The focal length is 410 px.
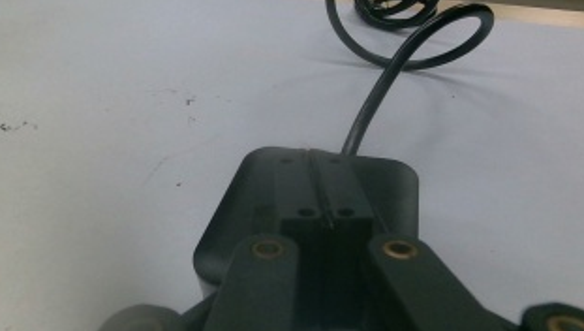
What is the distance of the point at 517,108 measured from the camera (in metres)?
0.27

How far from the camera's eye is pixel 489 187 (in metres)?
0.21

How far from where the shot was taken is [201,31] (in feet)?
1.26

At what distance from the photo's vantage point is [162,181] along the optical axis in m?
0.23

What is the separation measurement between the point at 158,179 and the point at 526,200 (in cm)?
19.1

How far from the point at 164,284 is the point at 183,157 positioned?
8.7 cm

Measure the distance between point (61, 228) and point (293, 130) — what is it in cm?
14.1

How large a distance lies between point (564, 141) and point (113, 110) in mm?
286

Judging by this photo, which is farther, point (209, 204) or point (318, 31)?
point (318, 31)

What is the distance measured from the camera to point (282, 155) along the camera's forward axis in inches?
5.20

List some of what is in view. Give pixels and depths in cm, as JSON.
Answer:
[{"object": "adapter", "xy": [387, 185], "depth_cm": 12.1}]

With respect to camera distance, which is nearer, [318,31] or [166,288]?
[166,288]

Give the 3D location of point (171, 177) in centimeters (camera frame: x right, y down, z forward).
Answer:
(-6.8, 0.7, 22.6)

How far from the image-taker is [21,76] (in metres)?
0.33

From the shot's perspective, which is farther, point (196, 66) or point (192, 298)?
point (196, 66)

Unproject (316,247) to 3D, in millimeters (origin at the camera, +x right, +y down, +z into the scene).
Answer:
(5, 16, 83)

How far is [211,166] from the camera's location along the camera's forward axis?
23.2 cm

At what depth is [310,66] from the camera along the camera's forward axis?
31.9cm
